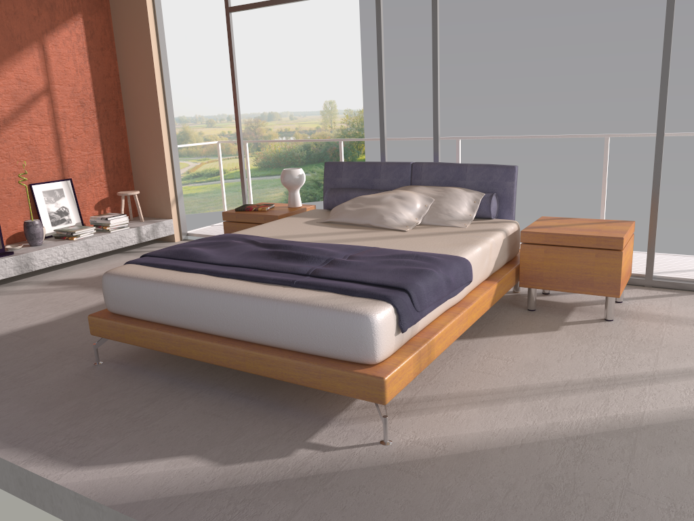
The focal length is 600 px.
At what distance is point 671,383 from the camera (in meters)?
3.00

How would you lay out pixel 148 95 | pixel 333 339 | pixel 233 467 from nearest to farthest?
pixel 233 467 < pixel 333 339 < pixel 148 95

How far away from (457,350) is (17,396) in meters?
2.44

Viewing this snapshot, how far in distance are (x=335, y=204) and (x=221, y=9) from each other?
19891 millimetres

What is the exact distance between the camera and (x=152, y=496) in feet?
7.57

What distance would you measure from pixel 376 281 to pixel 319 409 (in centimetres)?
68

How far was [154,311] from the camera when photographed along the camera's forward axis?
10.7 feet

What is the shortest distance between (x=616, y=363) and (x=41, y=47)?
5.89 metres

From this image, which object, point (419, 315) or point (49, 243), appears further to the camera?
point (49, 243)

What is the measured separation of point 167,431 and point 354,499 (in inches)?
40.3

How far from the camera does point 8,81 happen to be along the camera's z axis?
18.8 ft

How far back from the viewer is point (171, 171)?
22.2 feet

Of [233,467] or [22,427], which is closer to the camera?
[233,467]

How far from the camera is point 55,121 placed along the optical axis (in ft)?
20.2

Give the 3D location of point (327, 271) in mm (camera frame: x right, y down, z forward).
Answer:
(-102, 54, 3072)

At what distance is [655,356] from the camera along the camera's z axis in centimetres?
331

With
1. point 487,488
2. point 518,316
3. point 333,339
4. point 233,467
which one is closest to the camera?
point 487,488

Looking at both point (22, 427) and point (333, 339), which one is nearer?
point (333, 339)

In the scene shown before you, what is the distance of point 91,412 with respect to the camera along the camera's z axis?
299cm

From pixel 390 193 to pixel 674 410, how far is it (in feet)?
7.88

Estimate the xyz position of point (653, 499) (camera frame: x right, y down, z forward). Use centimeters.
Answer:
(110, 85, 215)

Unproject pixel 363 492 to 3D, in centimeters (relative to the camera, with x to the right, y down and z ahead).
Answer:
(6, 87, 226)

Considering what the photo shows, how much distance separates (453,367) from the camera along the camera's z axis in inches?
130
